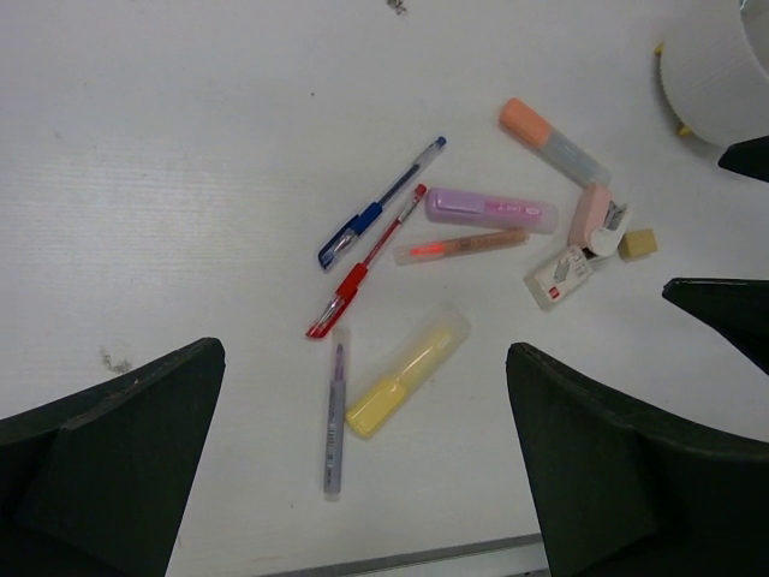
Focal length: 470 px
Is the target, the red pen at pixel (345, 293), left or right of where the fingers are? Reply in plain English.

Horizontally, the red pen at pixel (345, 293) is offset from the gripper to the left.

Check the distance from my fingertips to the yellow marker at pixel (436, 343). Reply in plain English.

The gap from the gripper tips to the yellow marker at pixel (436, 343) is around 8.4 in.

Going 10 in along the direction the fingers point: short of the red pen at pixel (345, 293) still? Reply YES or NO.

NO.

